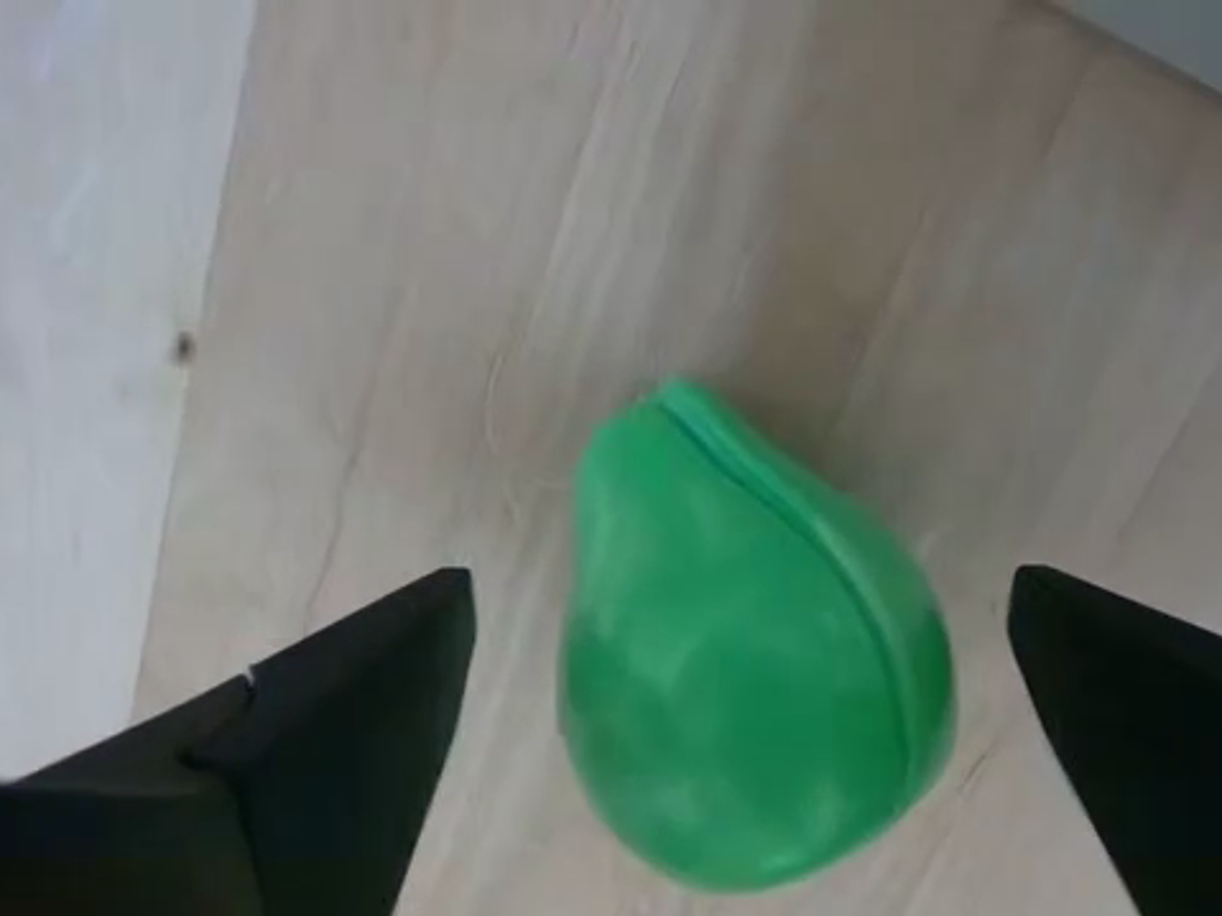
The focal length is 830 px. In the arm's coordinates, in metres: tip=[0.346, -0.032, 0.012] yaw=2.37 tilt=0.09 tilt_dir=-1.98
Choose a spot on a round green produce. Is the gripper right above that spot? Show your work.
Round green produce: pixel (761, 677)
Going straight down, the gripper lands at: (751, 611)
Gap right in the picture ≈ 0.000 m
Gap up in the picture ≈ 0.001 m
Picture right, in the arm's axes = (cos(yaw), sin(yaw)) = (cos(2.37), sin(2.37)) = (-0.717, 0.697)
Picture up, in the arm's axes = (-sin(yaw), cos(yaw)) = (-0.697, -0.717)
Move = gap right · picture right + gap up · picture up = 0.000 · (-0.717, 0.697) + 0.001 · (-0.697, -0.717) = (-0.001, -0.001) m
Goal = tip + move = (0.346, -0.032) + (-0.001, -0.001) = (0.345, -0.033) m
Distance to move = √((-0.001)² + (-0.001)²) = 0.001 m
Lined up (within 0.02 m)? 0.001 < 0.02, so yes
